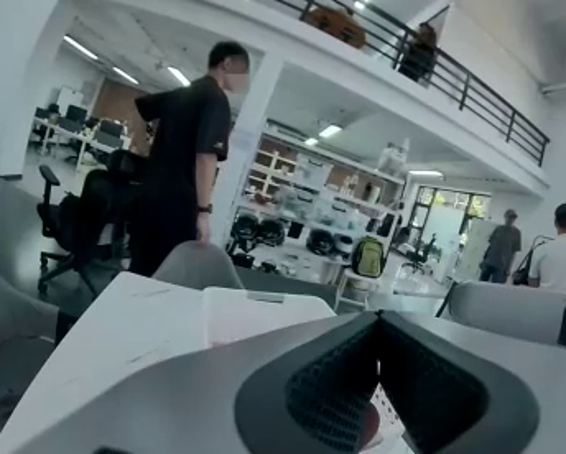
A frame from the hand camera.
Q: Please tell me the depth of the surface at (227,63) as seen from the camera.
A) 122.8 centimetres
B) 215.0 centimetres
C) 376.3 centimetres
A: A)
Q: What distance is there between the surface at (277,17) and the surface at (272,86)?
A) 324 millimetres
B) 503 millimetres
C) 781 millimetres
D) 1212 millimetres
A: C)
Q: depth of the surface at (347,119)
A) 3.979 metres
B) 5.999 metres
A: A)
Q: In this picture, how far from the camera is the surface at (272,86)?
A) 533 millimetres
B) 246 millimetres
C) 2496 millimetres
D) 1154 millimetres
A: C)
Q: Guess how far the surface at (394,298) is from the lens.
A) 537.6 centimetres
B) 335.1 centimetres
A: B)
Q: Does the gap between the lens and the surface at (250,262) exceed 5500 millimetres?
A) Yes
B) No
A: B)
